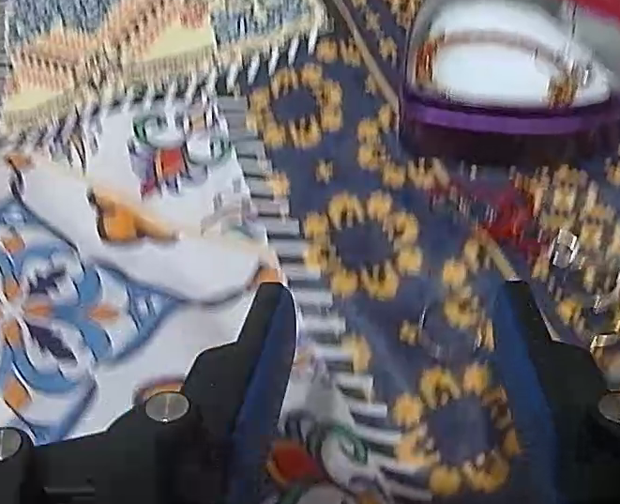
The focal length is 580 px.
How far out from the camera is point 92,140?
234 millimetres

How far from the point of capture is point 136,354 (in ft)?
0.550

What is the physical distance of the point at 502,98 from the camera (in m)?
0.201

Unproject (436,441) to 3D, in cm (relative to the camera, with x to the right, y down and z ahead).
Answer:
(3.5, 5.7, 16.2)

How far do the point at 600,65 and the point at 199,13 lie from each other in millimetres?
193

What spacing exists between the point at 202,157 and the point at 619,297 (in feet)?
0.547

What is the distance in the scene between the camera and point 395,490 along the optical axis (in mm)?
149

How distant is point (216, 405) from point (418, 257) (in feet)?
0.401

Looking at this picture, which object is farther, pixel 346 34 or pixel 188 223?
pixel 346 34

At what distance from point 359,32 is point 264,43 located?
4.5 centimetres

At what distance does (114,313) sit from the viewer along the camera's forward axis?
0.597ft

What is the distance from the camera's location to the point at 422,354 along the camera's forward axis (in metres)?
0.178

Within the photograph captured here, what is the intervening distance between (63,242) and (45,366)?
2.22 inches

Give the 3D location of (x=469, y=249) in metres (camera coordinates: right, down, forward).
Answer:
(0.055, 0.000, 0.196)

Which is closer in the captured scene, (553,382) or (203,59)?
(553,382)

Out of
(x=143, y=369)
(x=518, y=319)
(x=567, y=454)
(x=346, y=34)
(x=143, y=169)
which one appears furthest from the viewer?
(x=346, y=34)

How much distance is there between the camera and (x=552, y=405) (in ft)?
0.264

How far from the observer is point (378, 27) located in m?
0.255

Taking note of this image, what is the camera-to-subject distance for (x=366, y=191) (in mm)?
212

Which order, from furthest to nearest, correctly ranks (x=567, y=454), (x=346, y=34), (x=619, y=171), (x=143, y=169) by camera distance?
(x=346, y=34)
(x=143, y=169)
(x=619, y=171)
(x=567, y=454)

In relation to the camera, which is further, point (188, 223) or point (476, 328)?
point (188, 223)

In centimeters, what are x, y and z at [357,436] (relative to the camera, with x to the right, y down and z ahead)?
(1.2, 5.4, 16.2)

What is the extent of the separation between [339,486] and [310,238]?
91 millimetres
